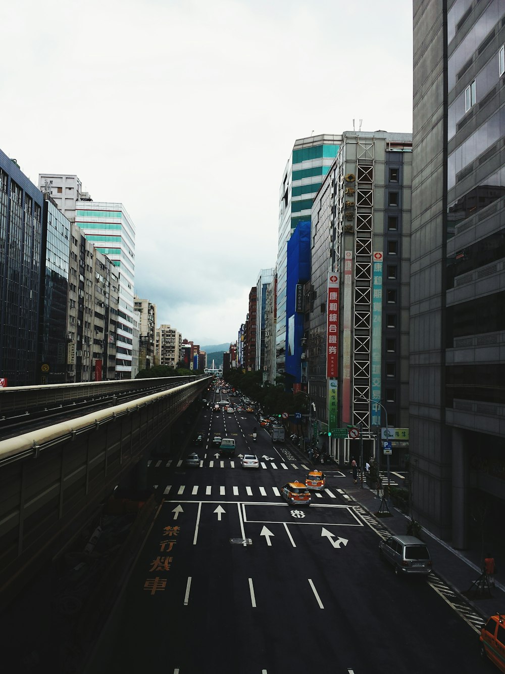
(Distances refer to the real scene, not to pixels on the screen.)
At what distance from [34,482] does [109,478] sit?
25.2 feet

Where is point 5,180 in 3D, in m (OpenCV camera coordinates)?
(-33.68, -21.31, 65.88)

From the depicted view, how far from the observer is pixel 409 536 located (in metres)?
26.3

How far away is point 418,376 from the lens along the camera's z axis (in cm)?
3581

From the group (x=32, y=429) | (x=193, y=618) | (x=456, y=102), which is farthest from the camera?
(x=456, y=102)

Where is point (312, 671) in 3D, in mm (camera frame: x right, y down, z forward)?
(1971, 10994, 15891)

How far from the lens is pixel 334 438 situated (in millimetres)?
61469

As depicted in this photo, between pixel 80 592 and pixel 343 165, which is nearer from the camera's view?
pixel 80 592

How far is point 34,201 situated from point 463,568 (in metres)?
77.0

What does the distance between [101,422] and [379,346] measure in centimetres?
4759

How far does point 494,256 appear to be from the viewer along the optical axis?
2602 centimetres

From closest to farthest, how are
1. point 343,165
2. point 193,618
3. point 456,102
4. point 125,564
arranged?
point 193,618
point 125,564
point 456,102
point 343,165

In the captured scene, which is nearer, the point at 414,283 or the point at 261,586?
the point at 261,586

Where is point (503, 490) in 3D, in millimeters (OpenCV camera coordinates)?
(13983, 8562, 26906)

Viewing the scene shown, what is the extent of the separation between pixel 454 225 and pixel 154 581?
26954mm

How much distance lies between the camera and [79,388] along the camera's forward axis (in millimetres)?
40156

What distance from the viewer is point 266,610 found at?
20.3 m

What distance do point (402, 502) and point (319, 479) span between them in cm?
913

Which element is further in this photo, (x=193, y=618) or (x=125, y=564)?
(x=125, y=564)

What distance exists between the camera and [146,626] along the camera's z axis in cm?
1830

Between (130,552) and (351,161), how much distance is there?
169 feet

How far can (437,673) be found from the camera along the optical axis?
16.0 meters

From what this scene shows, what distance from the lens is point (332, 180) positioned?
67250 millimetres
